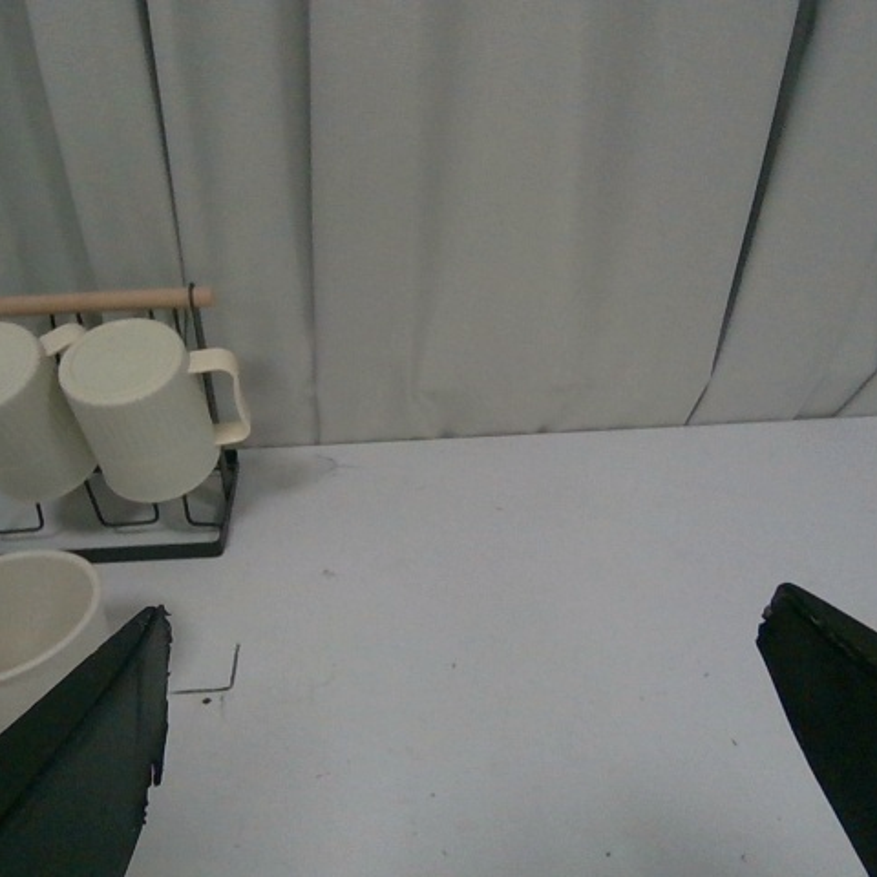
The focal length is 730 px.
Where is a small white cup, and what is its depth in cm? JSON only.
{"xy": [130, 384], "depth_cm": 42.1}
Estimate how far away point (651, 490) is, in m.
0.582
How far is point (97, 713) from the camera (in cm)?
7.8
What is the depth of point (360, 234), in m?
0.524
